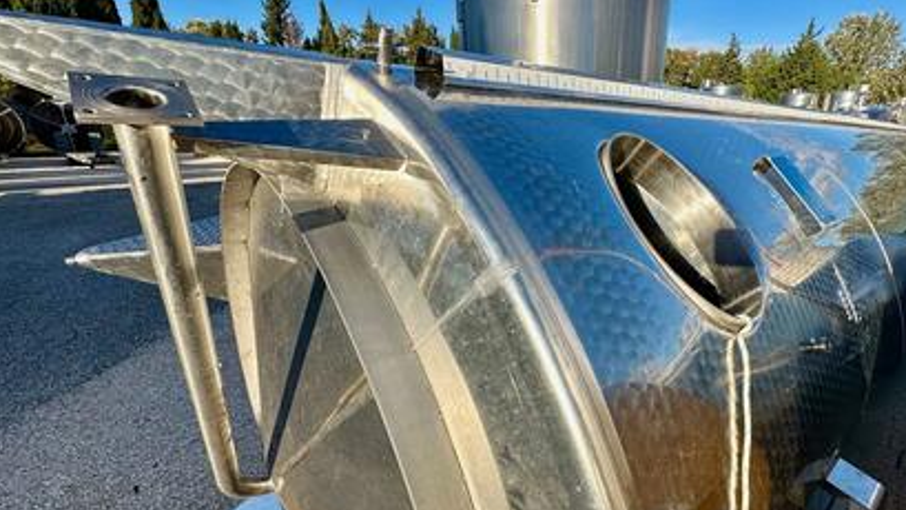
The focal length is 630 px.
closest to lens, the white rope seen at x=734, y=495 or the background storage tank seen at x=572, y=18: the white rope
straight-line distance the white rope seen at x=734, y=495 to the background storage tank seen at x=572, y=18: 4.03 meters
